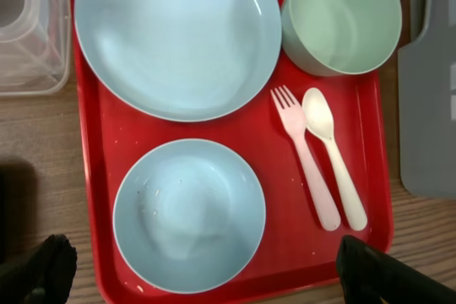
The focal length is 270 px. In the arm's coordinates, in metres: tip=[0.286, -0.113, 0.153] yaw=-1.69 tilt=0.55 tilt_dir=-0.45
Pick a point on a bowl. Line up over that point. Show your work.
Bowl: at (190, 214)
Going straight down, the gripper lands at: (170, 199)
Offset right in the image ≈ 0.018 m
Offset up in the image ≈ -0.015 m
Image right, in the arm's axes = (cos(yaw), sin(yaw)) = (cos(-1.69), sin(-1.69)) = (-0.119, -0.993)
Image up, in the arm's axes = (-sin(yaw), cos(yaw)) = (0.993, -0.119)
Move = offset right × image right + offset up × image up = 0.018 × (-0.119, -0.993) + (-0.015) × (0.993, -0.119) = (-0.017, -0.016) m
New position = tip + move = (0.286, -0.113) + (-0.017, -0.016) = (0.269, -0.129) m
Length of the move = √((-0.017)² + (-0.016)²) = 0.023 m
Already lined up (within 0.02 m)? 0.023 ≥ 0.02, so no
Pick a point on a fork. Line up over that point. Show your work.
Fork: at (287, 105)
Going straight down, the gripper lands at: (170, 199)
Offset right in the image ≈ 0.116 m
Offset up in the image ≈ 0.093 m
Image right, in the arm's axes = (cos(yaw), sin(yaw)) = (cos(-1.69), sin(-1.69)) = (-0.119, -0.993)
Image up, in the arm's axes = (-sin(yaw), cos(yaw)) = (0.993, -0.119)
Move = offset right × image right + offset up × image up = 0.116 × (-0.119, -0.993) + 0.093 × (0.993, -0.119) = (0.079, -0.126) m
New position = tip + move = (0.286, -0.113) + (0.079, -0.126) = (0.365, -0.239) m
Length of the move = √(0.079² + (-0.126)²) = 0.149 m
Already lined up (within 0.02 m)? 0.149 ≥ 0.02, so no
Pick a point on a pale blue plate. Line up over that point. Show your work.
Pale blue plate: at (182, 54)
Going straight down, the gripper lands at: (170, 199)
Offset right in the image ≈ 0.010 m
Offset up in the image ≈ 0.137 m
Image right, in the arm's axes = (cos(yaw), sin(yaw)) = (cos(-1.69), sin(-1.69)) = (-0.119, -0.993)
Image up, in the arm's axes = (-sin(yaw), cos(yaw)) = (0.993, -0.119)
Move = offset right × image right + offset up × image up = 0.010 × (-0.119, -0.993) + 0.137 × (0.993, -0.119) = (0.135, -0.026) m
New position = tip + move = (0.286, -0.113) + (0.135, -0.026) = (0.421, -0.139) m
Length of the move = √(0.135² + (-0.026)²) = 0.137 m
Already lined up (within 0.02 m)? 0.137 ≥ 0.02, so no
